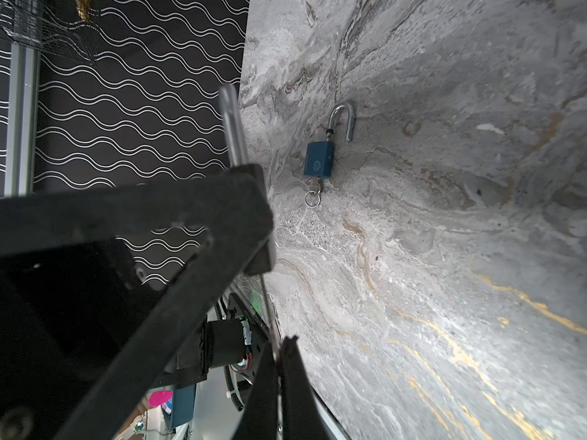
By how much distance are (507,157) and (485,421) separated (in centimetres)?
13.5

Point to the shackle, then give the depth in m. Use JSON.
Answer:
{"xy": [232, 121], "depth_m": 0.063}

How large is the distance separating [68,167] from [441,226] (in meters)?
0.646

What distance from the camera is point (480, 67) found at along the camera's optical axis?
0.153m

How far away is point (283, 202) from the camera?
1.153ft

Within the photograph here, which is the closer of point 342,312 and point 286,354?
point 286,354

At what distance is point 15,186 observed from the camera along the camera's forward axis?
1.380 ft

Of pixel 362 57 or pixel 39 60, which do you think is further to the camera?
pixel 39 60

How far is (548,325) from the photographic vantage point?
124mm

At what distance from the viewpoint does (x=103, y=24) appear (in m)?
0.473

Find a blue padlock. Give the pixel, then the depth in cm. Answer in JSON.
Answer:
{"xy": [317, 158], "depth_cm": 26.7}

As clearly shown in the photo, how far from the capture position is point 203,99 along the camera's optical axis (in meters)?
0.591

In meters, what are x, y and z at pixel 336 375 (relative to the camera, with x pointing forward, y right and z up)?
(0.240, 0.040, -0.138)

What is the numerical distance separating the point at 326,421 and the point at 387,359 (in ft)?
0.339

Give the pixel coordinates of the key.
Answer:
(268,310)

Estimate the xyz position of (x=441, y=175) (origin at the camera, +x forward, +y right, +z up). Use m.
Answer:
(0.169, 0.098, 0.028)

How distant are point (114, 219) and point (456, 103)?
0.642 ft

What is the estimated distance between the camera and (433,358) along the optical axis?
0.167 meters

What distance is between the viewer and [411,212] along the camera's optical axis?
186 mm

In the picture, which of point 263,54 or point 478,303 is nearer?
point 478,303
